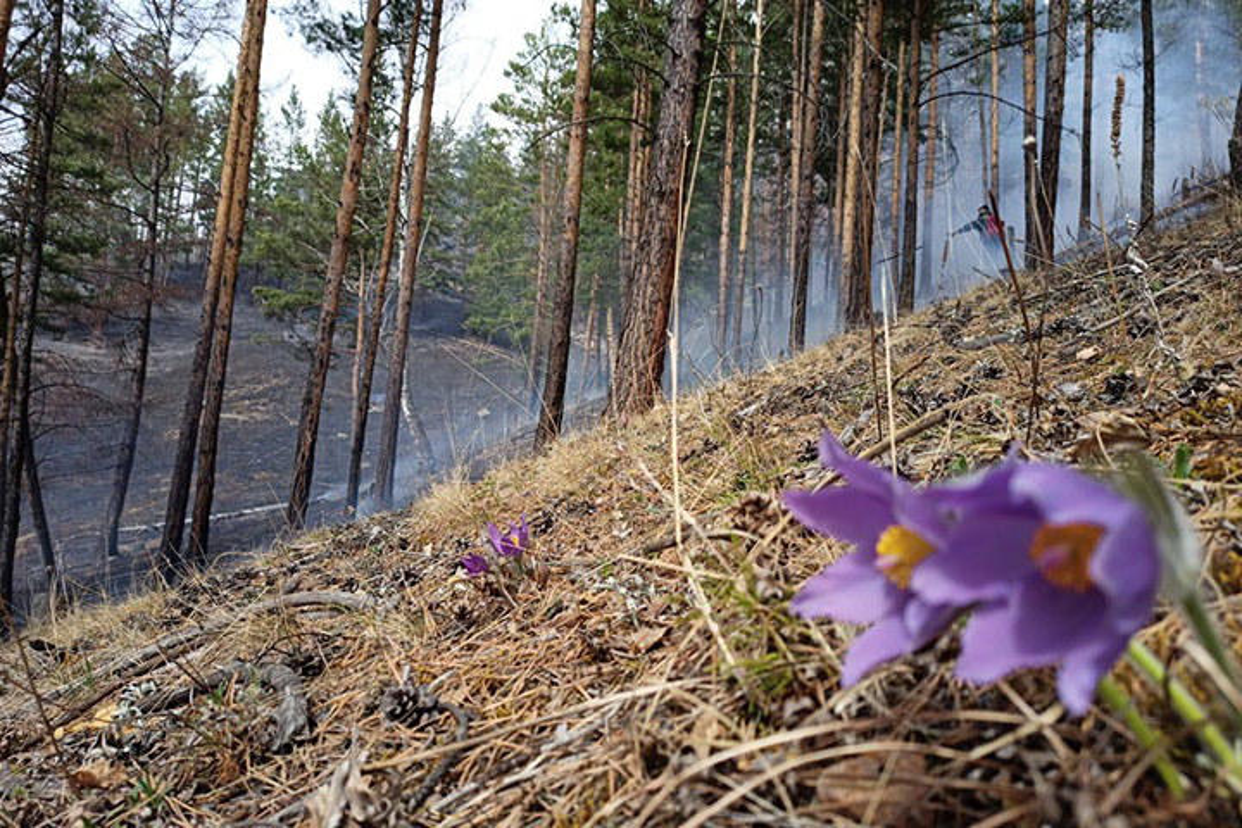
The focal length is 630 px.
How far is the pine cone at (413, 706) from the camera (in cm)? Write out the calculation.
Edge pixels: (379, 703), (439, 703)
True size ≈ 11.7 cm
Apparent size = 439 - 379 = 60 px
Depth = focal length · true size / apparent size = 630 · 11.7 / 60 = 122.8 cm
